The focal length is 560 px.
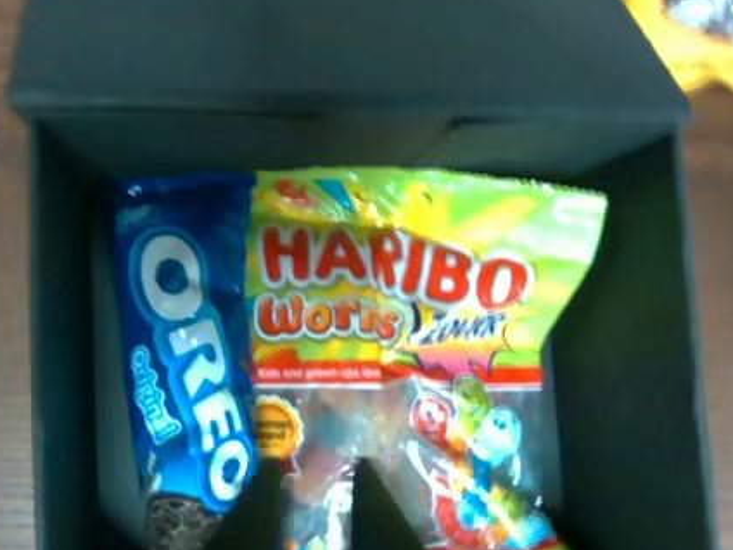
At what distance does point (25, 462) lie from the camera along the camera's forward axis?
0.194 meters

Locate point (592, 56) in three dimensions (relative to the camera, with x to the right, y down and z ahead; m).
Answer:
(0.073, -0.071, 0.192)

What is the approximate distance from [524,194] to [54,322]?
0.547 feet

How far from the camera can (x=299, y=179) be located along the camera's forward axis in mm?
208

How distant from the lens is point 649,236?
20.1 centimetres

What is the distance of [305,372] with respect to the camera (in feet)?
0.674

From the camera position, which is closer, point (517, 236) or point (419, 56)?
point (419, 56)

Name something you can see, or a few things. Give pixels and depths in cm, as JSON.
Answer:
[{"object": "container", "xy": [637, 324], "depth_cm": 20.7}, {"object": "blue Oreo packet", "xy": [178, 429], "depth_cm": 16.7}]

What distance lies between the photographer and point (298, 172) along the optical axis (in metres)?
0.206

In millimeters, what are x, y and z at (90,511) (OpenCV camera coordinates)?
(-97, 83, 186)

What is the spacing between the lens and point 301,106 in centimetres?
15.6

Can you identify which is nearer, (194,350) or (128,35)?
(128,35)

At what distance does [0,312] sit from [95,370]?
4.1 cm

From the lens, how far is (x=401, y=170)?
21.2cm

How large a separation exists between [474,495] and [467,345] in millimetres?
58

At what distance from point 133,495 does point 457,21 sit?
0.668ft

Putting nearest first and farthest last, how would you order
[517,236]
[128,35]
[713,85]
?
1. [128,35]
2. [517,236]
3. [713,85]

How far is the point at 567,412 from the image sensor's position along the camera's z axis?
242 millimetres
